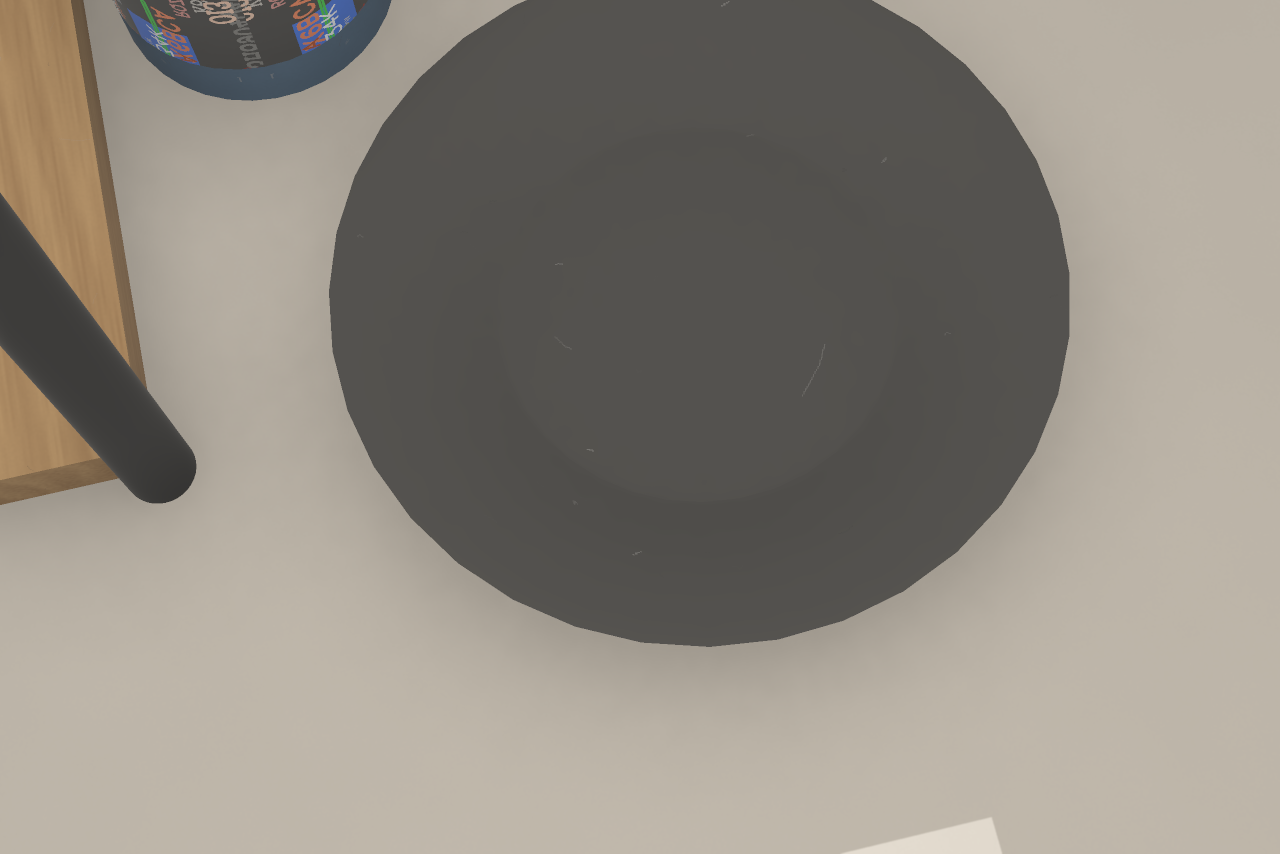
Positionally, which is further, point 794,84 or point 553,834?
point 794,84

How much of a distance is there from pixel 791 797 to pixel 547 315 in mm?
118

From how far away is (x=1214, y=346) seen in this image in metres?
0.44

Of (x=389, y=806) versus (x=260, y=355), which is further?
(x=260, y=355)

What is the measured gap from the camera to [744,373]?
433mm

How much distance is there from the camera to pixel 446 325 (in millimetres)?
431

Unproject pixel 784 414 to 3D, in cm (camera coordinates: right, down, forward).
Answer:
(3.1, -0.3, 42.9)

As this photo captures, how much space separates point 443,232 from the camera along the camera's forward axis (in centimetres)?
43.7

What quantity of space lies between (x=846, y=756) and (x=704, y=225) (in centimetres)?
12.2

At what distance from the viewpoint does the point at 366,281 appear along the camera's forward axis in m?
0.43

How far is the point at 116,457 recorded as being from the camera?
398 mm

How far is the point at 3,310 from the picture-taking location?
32.4 centimetres

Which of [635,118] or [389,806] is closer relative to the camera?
[389,806]

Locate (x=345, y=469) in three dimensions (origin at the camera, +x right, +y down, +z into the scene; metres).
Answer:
(-0.064, 0.009, 0.431)

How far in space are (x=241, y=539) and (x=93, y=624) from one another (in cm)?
3.6

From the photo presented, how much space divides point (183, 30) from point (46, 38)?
0.04m

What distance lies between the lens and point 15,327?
33.1 centimetres
